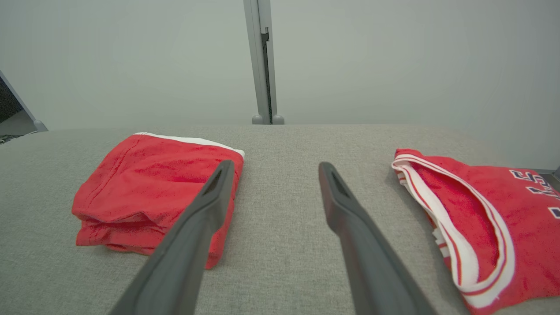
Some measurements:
Depth-wise, which is further back, point x=61, y=200 or point x=313, y=20?
point x=313, y=20

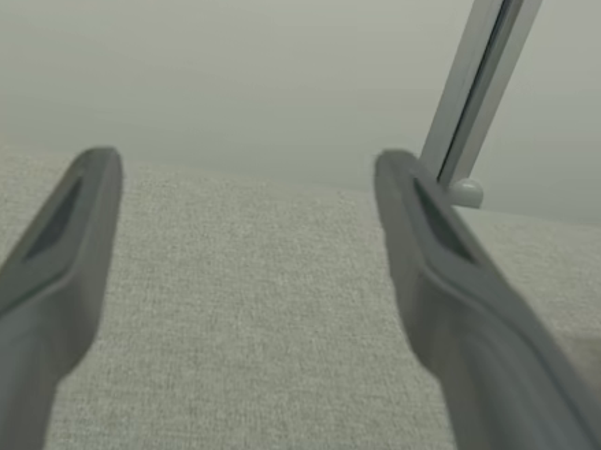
Depth-wise, which is further back, point x=114, y=387 or point x=204, y=230?
point x=204, y=230

